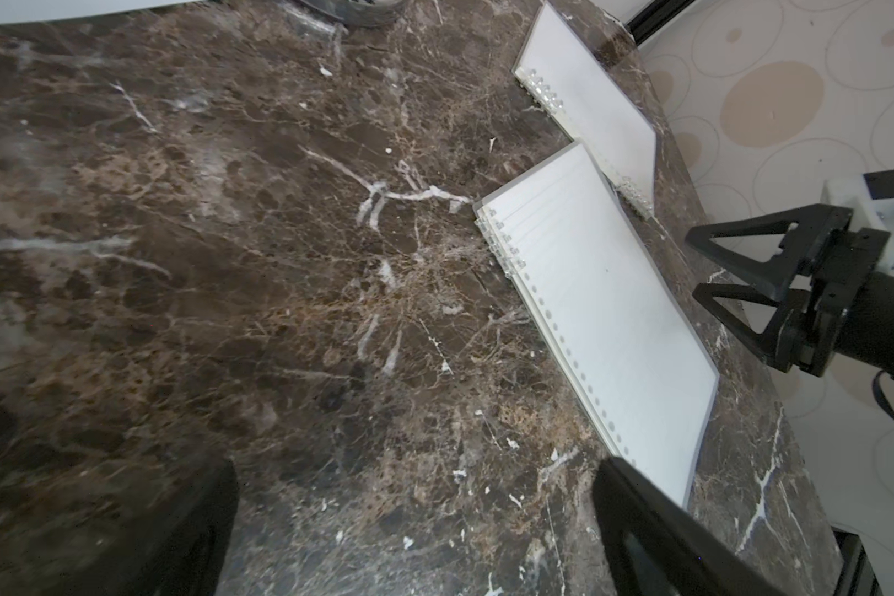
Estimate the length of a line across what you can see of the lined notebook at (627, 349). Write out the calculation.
Physical size ≈ 26.7 cm
Edge pixels: (525, 173), (694, 464)
Size in pixels = √((694 - 525)² + (464 - 173)²) = 337 px
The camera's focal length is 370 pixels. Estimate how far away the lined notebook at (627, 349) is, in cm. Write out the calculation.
Distance = focal length × physical size / size in pixels = 370 × 26.7 / 337 = 29.3 cm
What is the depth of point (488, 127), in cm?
29.8
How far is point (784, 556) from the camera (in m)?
0.345
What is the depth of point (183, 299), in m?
0.148
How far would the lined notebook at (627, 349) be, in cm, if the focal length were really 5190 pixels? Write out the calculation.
Distance = focal length × physical size / size in pixels = 5190 × 26.7 / 337 = 411.2 cm
